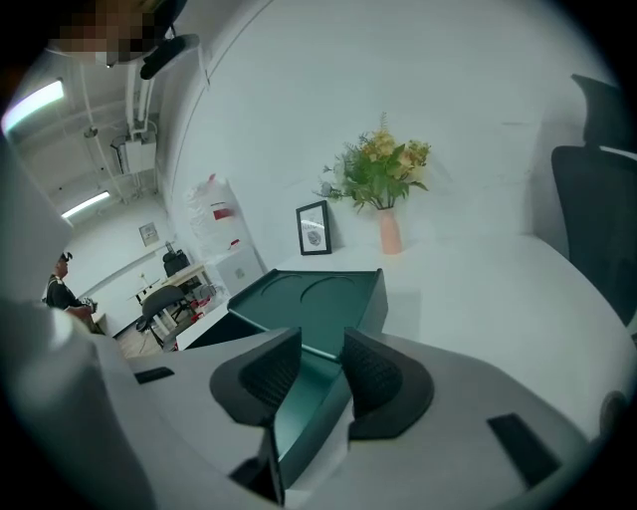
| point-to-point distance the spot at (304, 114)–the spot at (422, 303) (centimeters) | 67 |
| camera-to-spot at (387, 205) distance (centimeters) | 38 |
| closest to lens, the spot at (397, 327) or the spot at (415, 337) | spot at (415, 337) |
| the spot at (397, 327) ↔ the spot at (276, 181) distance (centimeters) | 70 |
